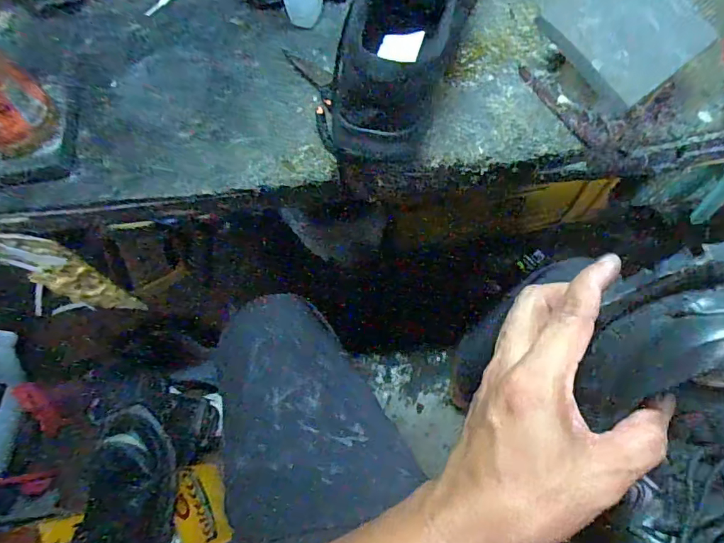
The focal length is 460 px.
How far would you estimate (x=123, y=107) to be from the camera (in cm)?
54.4

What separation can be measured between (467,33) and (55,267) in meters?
0.53

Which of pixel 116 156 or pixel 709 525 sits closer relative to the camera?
pixel 709 525

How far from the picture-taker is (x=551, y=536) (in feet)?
0.65

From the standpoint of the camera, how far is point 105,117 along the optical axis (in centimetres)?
52.9

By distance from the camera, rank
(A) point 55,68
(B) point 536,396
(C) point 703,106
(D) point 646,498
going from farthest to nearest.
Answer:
(A) point 55,68 > (C) point 703,106 > (D) point 646,498 > (B) point 536,396

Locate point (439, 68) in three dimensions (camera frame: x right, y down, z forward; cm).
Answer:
(8.4, -20.8, 48.2)

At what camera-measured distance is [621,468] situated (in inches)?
7.81

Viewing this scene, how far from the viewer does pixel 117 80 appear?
0.54 metres

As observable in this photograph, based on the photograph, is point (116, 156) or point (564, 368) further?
point (116, 156)

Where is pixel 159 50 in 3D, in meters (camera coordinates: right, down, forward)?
(-0.229, -0.253, 0.569)

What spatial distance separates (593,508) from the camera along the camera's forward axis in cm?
19.4

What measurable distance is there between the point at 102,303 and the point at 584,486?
22.42 inches

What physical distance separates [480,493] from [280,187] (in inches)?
13.45

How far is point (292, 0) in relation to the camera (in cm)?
49.5

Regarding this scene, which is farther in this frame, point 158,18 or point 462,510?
point 158,18

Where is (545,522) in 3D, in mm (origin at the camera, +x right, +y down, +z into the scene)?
(85, 115, 196)

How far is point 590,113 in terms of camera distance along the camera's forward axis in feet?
1.39

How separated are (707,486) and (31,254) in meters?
0.64

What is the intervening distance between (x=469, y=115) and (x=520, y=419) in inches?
13.57

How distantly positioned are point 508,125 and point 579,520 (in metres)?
0.36

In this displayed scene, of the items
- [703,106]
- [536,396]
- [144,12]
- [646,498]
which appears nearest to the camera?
[536,396]

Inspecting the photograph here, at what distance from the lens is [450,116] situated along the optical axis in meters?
0.46
